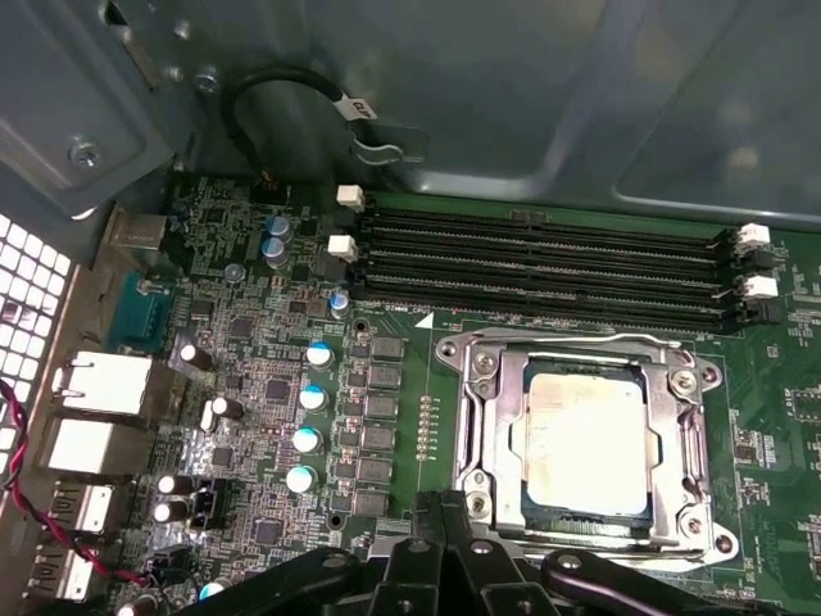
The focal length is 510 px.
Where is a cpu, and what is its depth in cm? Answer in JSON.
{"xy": [584, 444], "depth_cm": 16.7}
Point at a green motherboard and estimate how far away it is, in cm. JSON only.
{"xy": [244, 334], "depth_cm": 18.4}
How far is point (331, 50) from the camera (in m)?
0.14
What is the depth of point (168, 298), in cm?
18.6
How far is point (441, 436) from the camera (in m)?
0.17
